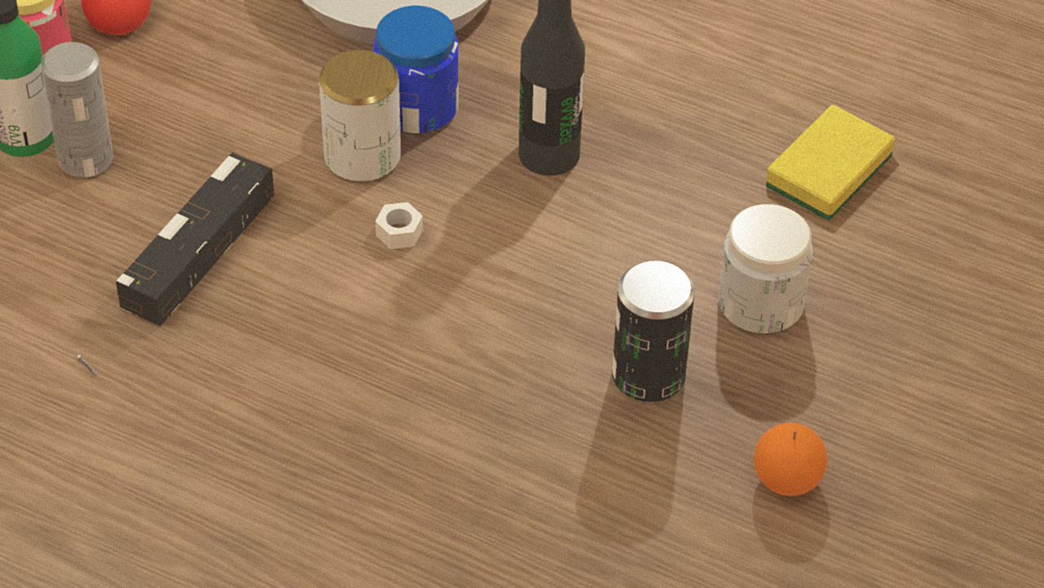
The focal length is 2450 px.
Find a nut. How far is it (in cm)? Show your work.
Location: (399, 216)
Edges: (376, 227), (422, 223)
Span in the image = √((422 - 376)² + (227 - 223)²) = 46 px
Physical span ≈ 4.3 cm
Depth = focal length × physical span / span in the image = 2450 × 4.3 / 46 = 229.0 cm
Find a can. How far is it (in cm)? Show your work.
Location: (652, 331)
Edges: (615, 328), (689, 335)
Span in the image = √((689 - 615)² + (335 - 328)²) = 74 px
Physical span ≈ 6.4 cm
Depth = focal length × physical span / span in the image = 2450 × 6.4 / 74 = 211.9 cm
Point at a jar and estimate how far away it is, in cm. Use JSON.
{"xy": [422, 65], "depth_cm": 231.8}
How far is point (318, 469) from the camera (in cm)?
211.4
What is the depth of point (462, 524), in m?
2.078
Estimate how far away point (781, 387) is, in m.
2.184
